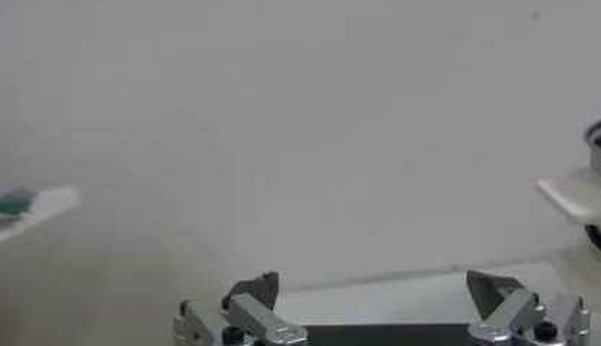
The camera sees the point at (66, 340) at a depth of 0.759 m.
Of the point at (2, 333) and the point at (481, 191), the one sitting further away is the point at (2, 333).
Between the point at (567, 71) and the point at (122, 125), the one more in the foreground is the point at (567, 71).
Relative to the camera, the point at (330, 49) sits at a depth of 0.601 m.
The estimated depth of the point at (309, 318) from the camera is 0.605 m.
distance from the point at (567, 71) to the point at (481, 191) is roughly 0.187 m
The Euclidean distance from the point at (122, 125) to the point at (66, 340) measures 0.355 m.
